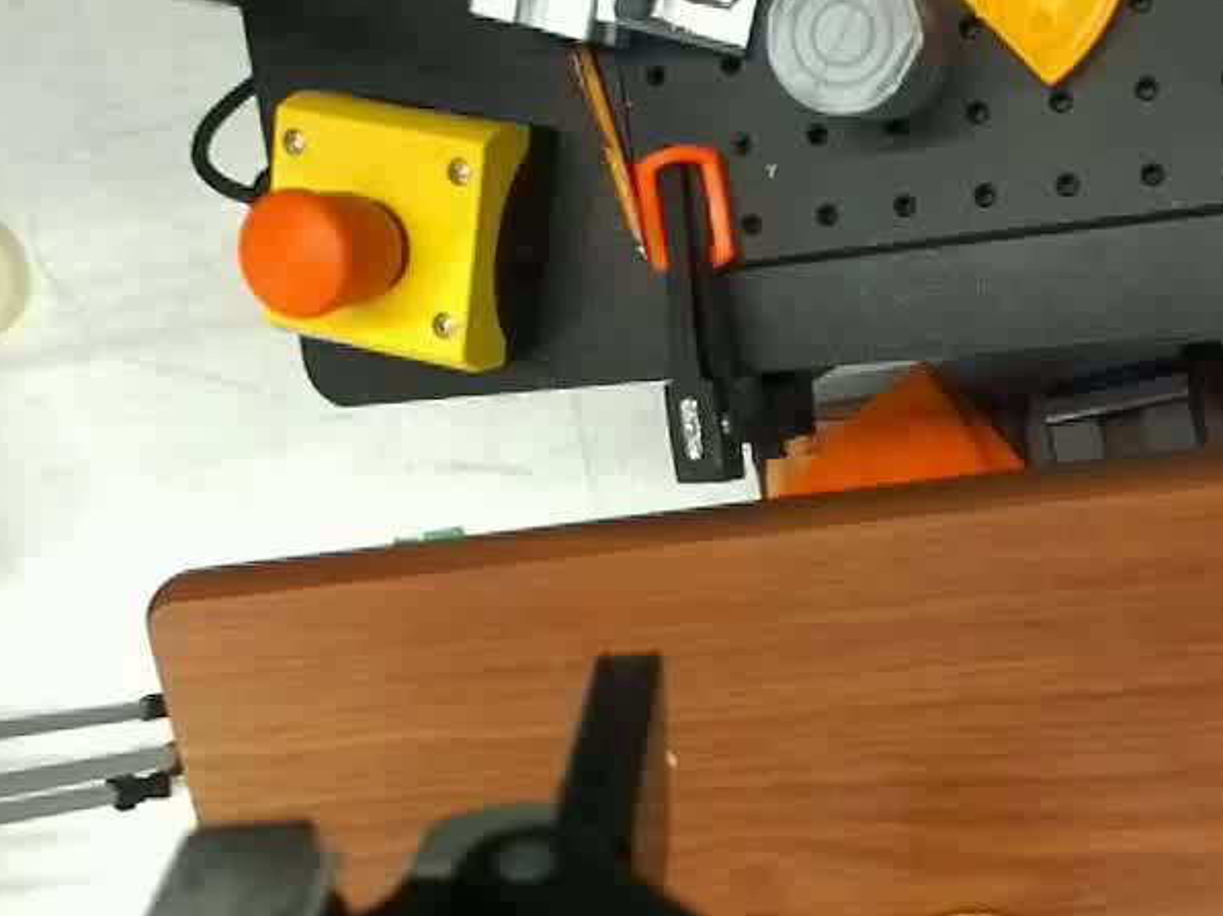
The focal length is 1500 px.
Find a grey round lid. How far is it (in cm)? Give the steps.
Pixel: (842, 21)
Endpoints: (767, 33), (924, 33)
Span in the image = 924 - 767 = 157 px
Physical span ≈ 4.5 cm
Distance = focal length × physical span / span in the image = 1500 × 4.5 / 157 = 43.0 cm
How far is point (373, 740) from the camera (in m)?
0.526
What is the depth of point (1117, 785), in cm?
46.7
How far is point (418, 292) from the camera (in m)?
0.484
